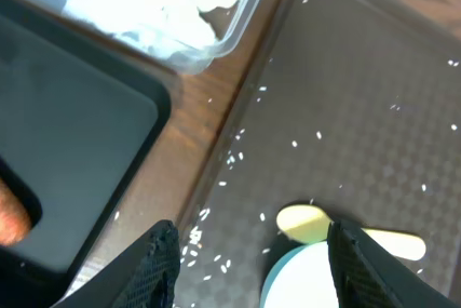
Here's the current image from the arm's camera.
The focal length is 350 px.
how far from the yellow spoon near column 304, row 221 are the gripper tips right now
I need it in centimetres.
24.7 cm.

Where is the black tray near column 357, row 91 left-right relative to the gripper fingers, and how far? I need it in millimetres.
Right by 113 mm.

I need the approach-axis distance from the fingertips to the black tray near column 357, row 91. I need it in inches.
10.8 in.

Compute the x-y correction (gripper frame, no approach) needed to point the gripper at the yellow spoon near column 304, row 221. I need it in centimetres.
Right by 5.1 cm and down by 16.2 cm.

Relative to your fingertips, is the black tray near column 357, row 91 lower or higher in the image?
Higher.

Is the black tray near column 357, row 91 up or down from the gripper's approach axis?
Down.

